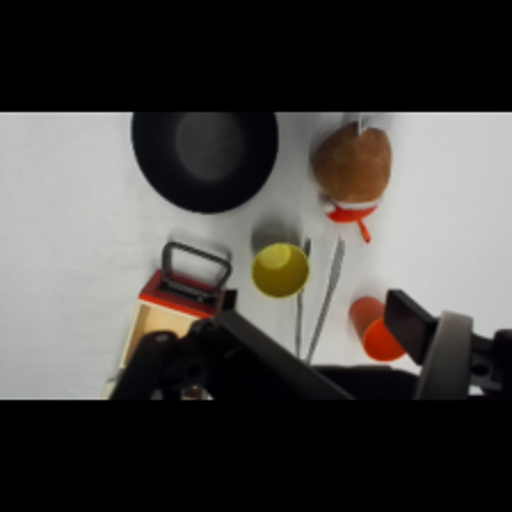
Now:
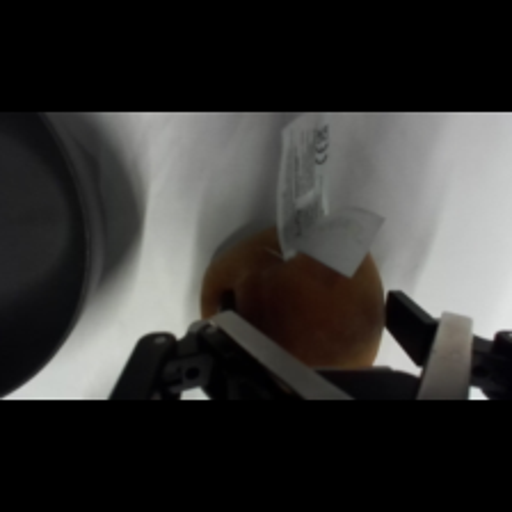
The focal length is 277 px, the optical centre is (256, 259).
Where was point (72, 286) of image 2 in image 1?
[250, 168]
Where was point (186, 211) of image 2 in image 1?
[290, 129]
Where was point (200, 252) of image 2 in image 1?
[298, 148]
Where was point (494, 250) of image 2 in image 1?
[434, 125]
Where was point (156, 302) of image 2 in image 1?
[280, 175]
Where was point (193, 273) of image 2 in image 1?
[295, 158]
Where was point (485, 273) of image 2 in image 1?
[432, 138]
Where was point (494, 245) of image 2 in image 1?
[434, 123]
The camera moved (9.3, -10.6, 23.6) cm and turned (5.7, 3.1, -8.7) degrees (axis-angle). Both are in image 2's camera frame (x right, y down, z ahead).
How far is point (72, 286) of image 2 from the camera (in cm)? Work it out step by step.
Same point in image 1: (250, 168)
Lens distortion: small
With the camera's turn undone = (250, 168) rotated by (-5.7, -3.1, 8.7) degrees = (247, 196)
Shift in x = 247 - 72 = 175 px
Pixels from centre = 247 - 256 = -9 px
Depth = (focal length * move right - pixels from centre * move ahead) / shift = (277 * 9.3 - (-9) * 23.6) / 175 = (2576.1 - (-212.4)) / 175 = 2788.5 / 175 = 15.9 cm
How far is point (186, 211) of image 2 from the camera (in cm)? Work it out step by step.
Same point in image 1: (290, 129)
Lens distortion: small
With the camera's turn undone = (290, 129) rotated by (-5.7, -3.1, 8.7) degrees = (290, 167)
Shift in x = 290 - 186 = 104 px
Pixels from centre = 290 - 256 = 34 px
Depth = (focal length * move right - pixels from centre * move ahead) / shift = (277 * 9.3 - 34 * 23.6) / 104 = (2576.1 - 802.4) / 104 = 1773.7 / 104 = 17.1 cm
